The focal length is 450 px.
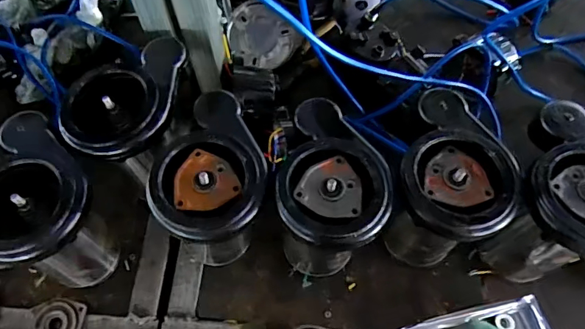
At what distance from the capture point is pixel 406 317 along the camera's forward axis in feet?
1.881

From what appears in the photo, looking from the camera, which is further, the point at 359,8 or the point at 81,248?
the point at 359,8

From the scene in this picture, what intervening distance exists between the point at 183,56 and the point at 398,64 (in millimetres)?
306

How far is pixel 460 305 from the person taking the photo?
0.577 metres

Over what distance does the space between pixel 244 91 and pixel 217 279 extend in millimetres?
256

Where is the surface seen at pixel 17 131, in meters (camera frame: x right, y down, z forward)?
(-0.305, -0.036, 0.491)

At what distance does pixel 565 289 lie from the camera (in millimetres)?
618

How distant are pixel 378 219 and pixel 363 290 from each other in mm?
181

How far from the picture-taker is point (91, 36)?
696mm

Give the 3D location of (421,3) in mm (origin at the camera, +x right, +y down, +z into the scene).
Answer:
(231, -289, 812)

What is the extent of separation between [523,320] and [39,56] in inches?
30.02

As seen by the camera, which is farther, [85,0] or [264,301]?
[85,0]

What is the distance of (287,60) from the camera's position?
2.348 feet

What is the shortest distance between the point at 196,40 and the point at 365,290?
38.4cm

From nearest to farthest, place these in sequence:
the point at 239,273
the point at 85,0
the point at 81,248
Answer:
the point at 81,248
the point at 239,273
the point at 85,0

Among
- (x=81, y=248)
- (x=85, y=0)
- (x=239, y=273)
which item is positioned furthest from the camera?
(x=85, y=0)

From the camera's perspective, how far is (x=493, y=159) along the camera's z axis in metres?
0.468

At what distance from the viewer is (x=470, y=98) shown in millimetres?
655

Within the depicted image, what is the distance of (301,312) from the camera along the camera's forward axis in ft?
1.880

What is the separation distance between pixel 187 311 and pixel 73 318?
0.142m

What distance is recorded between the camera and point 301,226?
0.440 meters

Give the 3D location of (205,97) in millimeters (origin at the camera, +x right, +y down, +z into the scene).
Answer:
(-98, -74, 499)

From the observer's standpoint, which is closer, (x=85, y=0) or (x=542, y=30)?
(x=85, y=0)
